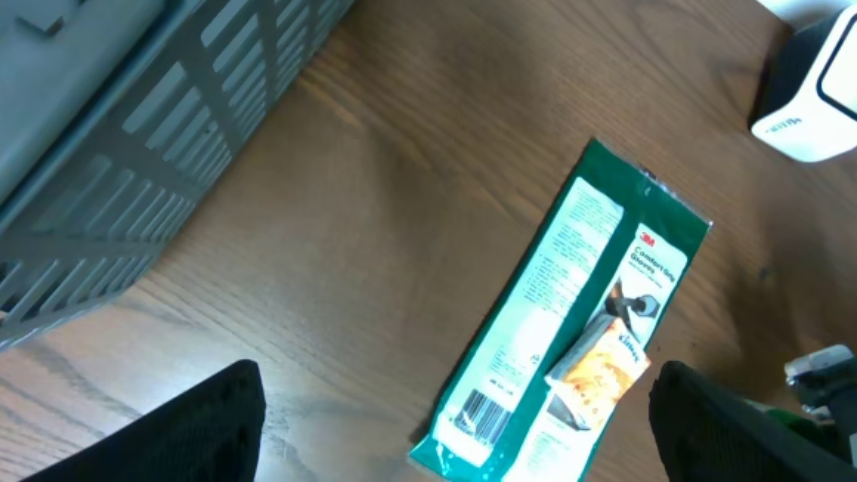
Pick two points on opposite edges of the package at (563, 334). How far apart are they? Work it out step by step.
True size ≈ 12.2 cm
Opposite edges: (499, 297), (636, 377)
Size in pixels = √((636 − 499)² + (377 − 297)²) = 159 px
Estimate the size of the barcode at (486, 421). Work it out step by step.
True size ≈ 3.7 cm
Opposite edges: (462, 406), (502, 431)
Size in pixels = √((502 − 462)² + (431 − 406)²) = 47 px
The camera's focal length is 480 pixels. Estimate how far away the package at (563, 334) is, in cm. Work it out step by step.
Depth = focal length × true size ÷ size in pixels = 480 × 12.2 ÷ 159 = 36.8 cm
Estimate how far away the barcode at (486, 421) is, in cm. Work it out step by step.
Depth = focal length × true size ÷ size in pixels = 480 × 3.7 ÷ 47 = 37.8 cm
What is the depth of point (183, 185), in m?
0.24
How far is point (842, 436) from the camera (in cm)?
31.4
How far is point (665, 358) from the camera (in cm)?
42.8
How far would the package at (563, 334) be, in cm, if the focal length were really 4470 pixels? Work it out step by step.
Depth = focal length × true size ÷ size in pixels = 4470 × 12.2 ÷ 159 = 343.0 cm
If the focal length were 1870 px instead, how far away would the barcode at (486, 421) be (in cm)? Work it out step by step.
Depth = focal length × true size ÷ size in pixels = 1870 × 3.7 ÷ 47 = 147.2 cm
